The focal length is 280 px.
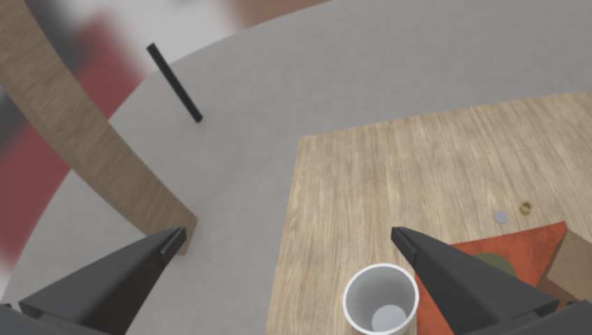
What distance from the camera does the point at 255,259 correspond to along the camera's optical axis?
120.0cm

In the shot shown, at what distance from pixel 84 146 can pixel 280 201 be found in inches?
36.85

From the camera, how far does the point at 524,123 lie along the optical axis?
41.6cm

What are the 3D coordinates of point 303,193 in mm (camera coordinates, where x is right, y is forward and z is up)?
(13, 516, -48)

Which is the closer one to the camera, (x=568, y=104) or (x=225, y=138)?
(x=568, y=104)

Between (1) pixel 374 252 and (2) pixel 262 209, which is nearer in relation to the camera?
(1) pixel 374 252

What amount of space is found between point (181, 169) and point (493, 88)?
7.015 ft

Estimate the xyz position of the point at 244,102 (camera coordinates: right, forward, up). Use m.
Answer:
(-0.427, 2.288, 0.537)

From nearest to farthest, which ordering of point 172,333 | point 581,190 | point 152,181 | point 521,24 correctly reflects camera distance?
point 581,190
point 172,333
point 152,181
point 521,24

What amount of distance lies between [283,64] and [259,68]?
1.018 ft

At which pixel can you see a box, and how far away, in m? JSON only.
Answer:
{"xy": [569, 271], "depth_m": 0.204}

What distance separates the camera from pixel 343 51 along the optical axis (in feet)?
7.597

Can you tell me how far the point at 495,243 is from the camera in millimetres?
313

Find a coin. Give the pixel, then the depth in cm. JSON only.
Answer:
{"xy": [500, 217], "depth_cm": 33.2}

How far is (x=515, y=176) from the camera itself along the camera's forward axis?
0.363m

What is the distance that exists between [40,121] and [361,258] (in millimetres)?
1144

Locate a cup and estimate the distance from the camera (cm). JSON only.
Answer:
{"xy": [381, 300], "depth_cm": 30.9}

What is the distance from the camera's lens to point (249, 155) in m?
1.747

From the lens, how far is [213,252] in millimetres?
1309

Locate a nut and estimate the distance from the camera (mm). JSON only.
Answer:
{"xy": [526, 211], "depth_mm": 311}

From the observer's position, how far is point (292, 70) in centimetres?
238.8
